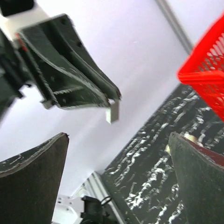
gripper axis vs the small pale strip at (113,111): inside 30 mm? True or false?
True.
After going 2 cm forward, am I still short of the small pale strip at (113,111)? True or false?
True.
